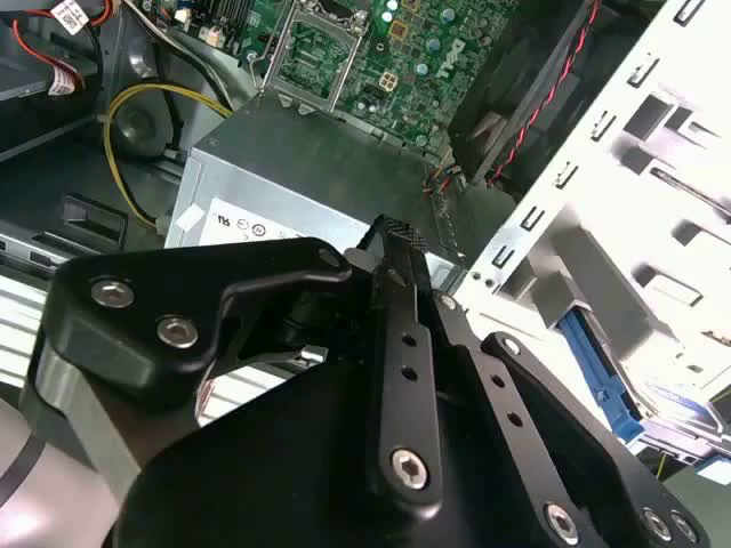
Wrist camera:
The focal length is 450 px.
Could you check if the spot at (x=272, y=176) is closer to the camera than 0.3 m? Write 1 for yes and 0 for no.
1
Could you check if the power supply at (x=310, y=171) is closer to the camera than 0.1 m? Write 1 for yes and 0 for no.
0
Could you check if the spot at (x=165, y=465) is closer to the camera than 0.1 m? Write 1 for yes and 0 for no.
1
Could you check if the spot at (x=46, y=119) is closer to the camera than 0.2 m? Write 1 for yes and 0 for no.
0
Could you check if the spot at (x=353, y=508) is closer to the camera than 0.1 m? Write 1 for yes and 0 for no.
1
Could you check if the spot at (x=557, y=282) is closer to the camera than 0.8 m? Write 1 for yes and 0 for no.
1
